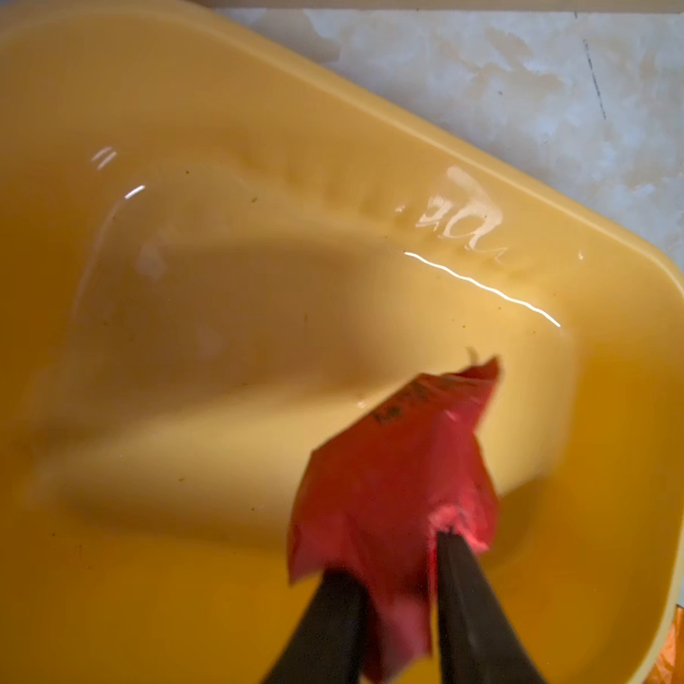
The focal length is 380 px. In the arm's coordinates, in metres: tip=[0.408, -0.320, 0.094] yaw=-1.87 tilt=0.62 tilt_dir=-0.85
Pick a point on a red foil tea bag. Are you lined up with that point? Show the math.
Red foil tea bag: pixel (362, 530)
Going straight down, the gripper lands at: (337, 473)
Offset right in the image ≈ -0.015 m, after correcting for the viewing angle (in raw pixels, the point is right of the landing spot)
Offset up in the image ≈ 0.015 m, after correcting for the viewing angle (in raw pixels, the point is below the landing spot)
Image right, in the arm's axes = (cos(yaw), sin(yaw)) = (cos(-1.87), sin(-1.87)) = (-0.295, -0.956)
Image up, in the arm's axes = (-sin(yaw), cos(yaw)) = (0.956, -0.295)
Move = offset right × image right + offset up × image up = -0.015 × (-0.295, -0.956) + 0.015 × (0.956, -0.295) = (0.019, 0.010) m
Target = tip + move = (0.408, -0.320) + (0.019, 0.010) = (0.427, -0.310) m
Length of the move = √(0.019² + 0.010²) = 0.021 m
Lined up (within 0.02 m)? 0.021 ≥ 0.02, so no
